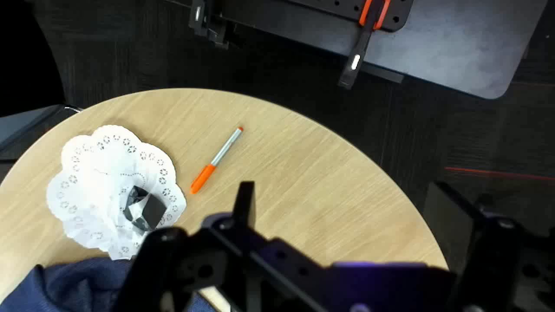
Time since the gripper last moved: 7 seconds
What's nearer the camera in this picture, pixel (435, 39) or pixel (484, 117)?
Answer: Pixel (435, 39).
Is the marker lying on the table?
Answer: Yes, the marker is lying on the table.
I'm wondering how far the white doily at (86, 173) is from the orange marker at (216, 160). (in cm)
Answer: 22 cm.
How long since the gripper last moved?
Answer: 7 seconds
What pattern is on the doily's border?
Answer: Small cut-out floral shapes
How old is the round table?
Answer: The photo can't show how old the table is.
What's the camera depth reading for pixel (187, 75), in cm?
Answer: 132 cm.
